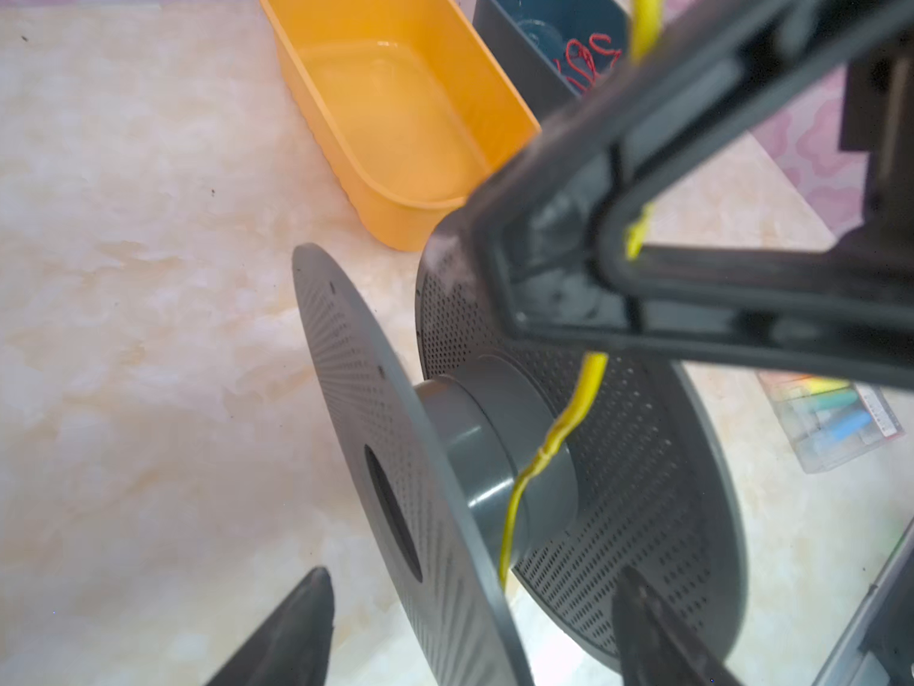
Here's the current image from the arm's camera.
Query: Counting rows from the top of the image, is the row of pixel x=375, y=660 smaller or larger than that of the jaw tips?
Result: The row number is larger for pixel x=375, y=660.
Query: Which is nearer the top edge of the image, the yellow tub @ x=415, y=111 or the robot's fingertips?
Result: The yellow tub @ x=415, y=111 is closer to the top edge than the robot's fingertips.
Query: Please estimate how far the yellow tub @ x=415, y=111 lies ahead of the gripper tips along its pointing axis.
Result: I'd say 38.3 cm.
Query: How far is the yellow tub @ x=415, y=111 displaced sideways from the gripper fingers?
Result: Maybe 4.7 cm to the left.
